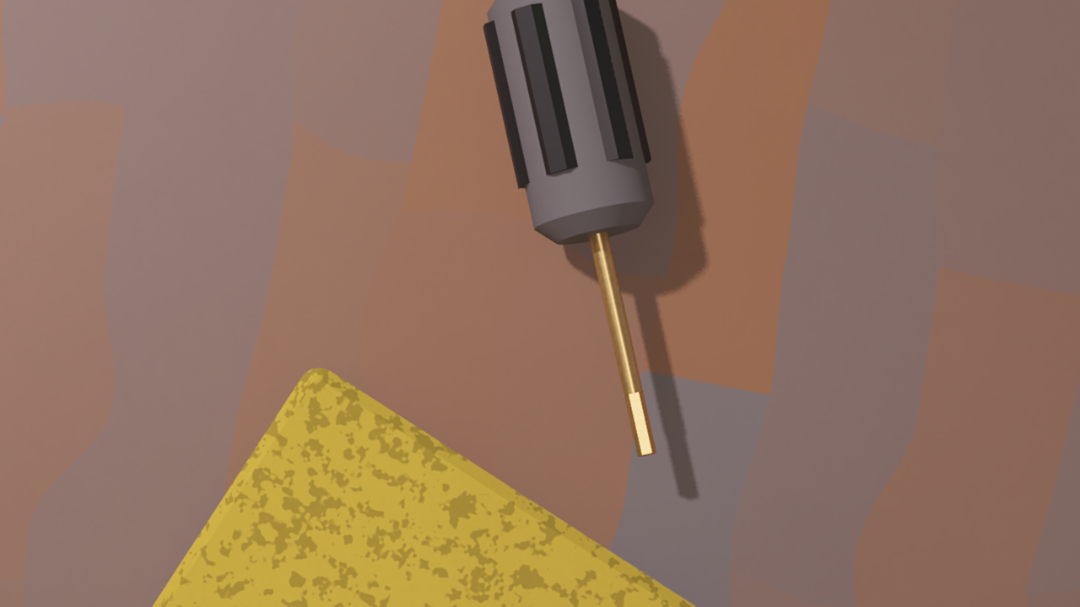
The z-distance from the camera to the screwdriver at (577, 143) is 52 cm.
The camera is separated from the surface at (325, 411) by 50 cm.
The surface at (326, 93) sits 54 cm from the camera.
